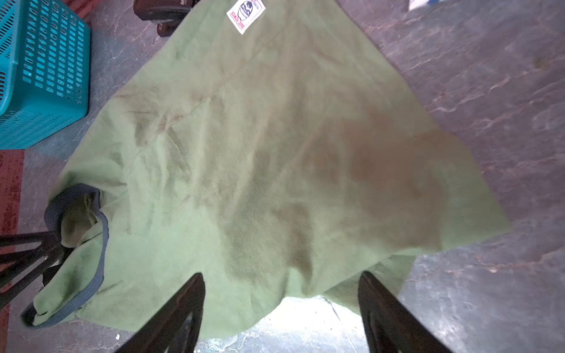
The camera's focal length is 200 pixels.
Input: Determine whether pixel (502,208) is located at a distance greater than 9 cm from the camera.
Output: Yes
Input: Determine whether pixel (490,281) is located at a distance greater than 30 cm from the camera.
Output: No
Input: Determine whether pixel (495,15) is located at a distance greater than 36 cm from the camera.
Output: No
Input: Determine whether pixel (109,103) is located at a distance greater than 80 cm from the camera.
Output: No
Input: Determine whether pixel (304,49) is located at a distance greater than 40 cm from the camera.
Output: No
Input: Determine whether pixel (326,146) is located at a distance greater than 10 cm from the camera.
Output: Yes
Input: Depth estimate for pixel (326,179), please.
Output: Around 19.1 cm
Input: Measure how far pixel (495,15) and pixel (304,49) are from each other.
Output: Around 15.4 cm
